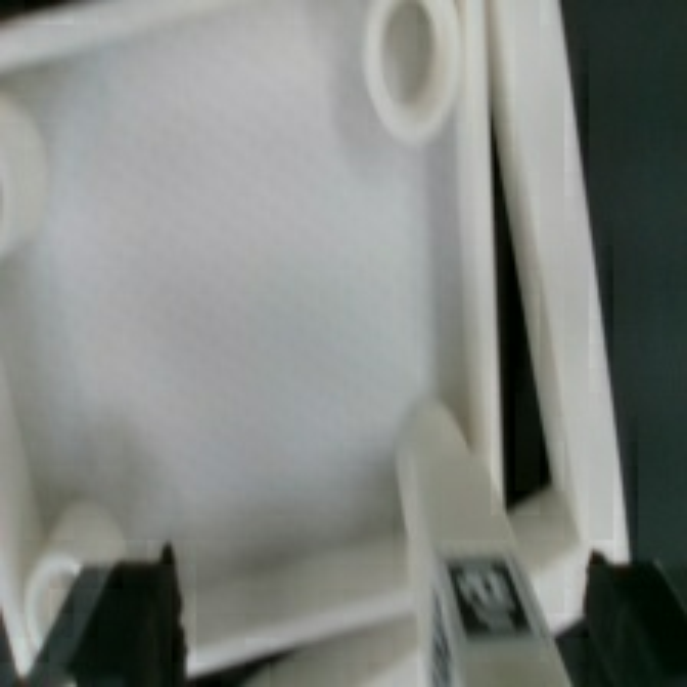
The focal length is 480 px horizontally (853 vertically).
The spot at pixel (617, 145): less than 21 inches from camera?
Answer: yep
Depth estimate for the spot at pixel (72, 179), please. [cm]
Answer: The spot at pixel (72, 179) sits about 19.9 centimeters away.
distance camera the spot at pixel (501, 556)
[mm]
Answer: It's roughly 164 millimeters from the lens.
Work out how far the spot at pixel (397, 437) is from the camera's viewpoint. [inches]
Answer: Approximately 9.0 inches.
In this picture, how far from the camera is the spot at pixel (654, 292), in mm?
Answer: Maybe 225 millimeters.
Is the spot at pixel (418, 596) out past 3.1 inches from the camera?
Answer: yep
